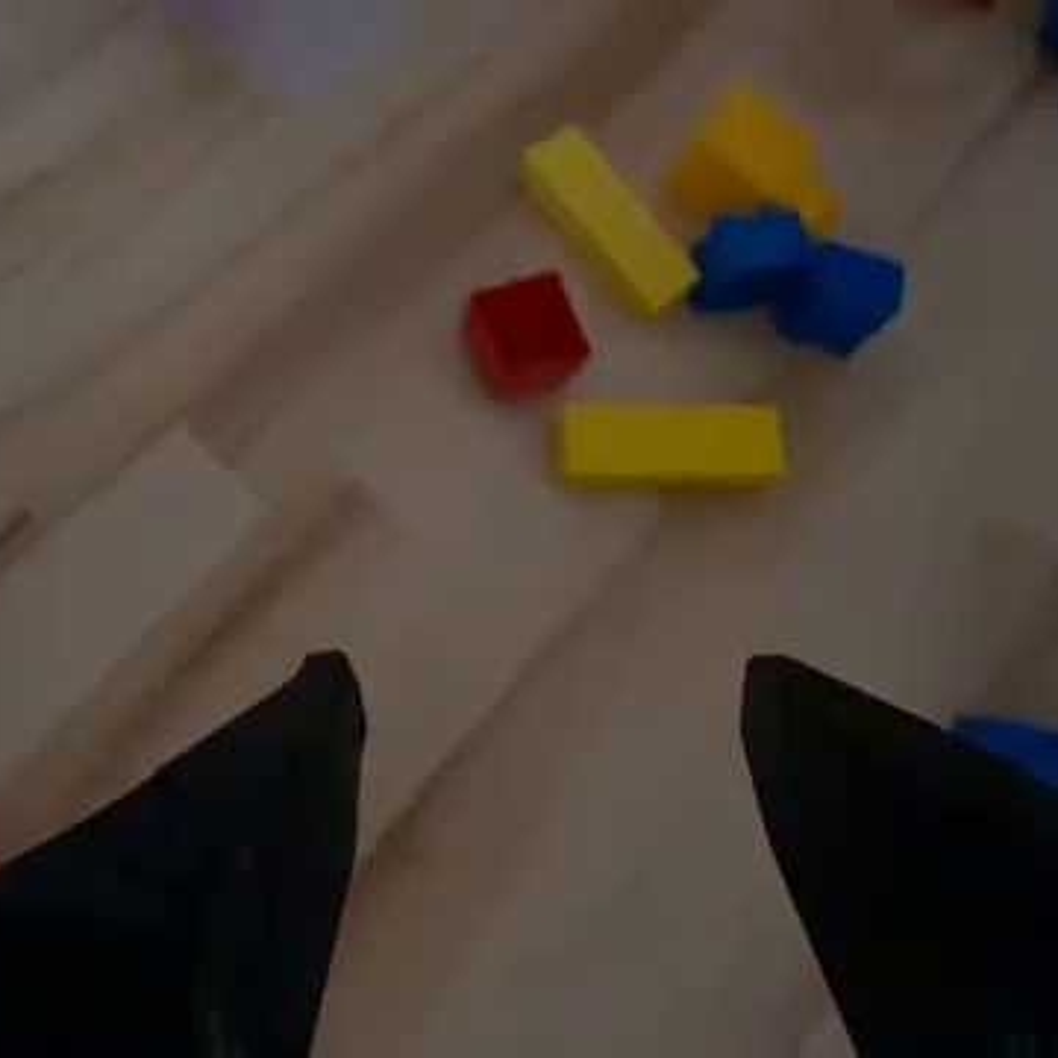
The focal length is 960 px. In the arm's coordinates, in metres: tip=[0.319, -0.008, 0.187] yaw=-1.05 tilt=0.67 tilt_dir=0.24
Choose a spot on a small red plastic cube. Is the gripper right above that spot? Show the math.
Small red plastic cube: pixel (524, 339)
Spot straight below the gripper: (379, 779)
Gap right in the picture ≈ 0.039 m
Gap up in the picture ≈ 0.134 m
Picture right, in the arm's axes = (cos(yaw), sin(yaw)) = (cos(-1.05), sin(-1.05)) = (0.498, -0.867)
Picture up, in the arm's axes = (-sin(yaw), cos(yaw)) = (0.867, 0.498)
Move = gap right × picture right + gap up × picture up = 0.039 × (0.498, -0.867) + 0.134 × (0.867, 0.498) = (0.136, 0.033) m
Target = tip + move = (0.319, -0.008) + (0.136, 0.033) = (0.455, 0.025) m
Distance to move = √(0.136² + 0.033²) = 0.140 m
Lined up (within 0.02 m)? 0.140 ≥ 0.02, so no
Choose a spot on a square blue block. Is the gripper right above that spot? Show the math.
Square blue block: pixel (1035, 739)
Spot straight below the gripper: (379, 779)
Gap right in the picture ≈ 0.208 m
Gap up in the picture ≈ 0.011 m
Picture right, in the arm's axes = (cos(yaw), sin(yaw)) = (cos(-1.05), sin(-1.05)) = (0.498, -0.867)
Picture up, in the arm's axes = (-sin(yaw), cos(yaw)) = (0.867, 0.498)
Move = gap right × picture right + gap up × picture up = 0.208 × (0.498, -0.867) + 0.011 × (0.867, 0.498) = (0.113, -0.175) m
Target = tip + move = (0.319, -0.008) + (0.113, -0.175) = (0.432, -0.183) m
Distance to move = √(0.113² + (-0.175)²) = 0.208 m
Lined up (within 0.02 m)? 0.208 ≥ 0.02, so no
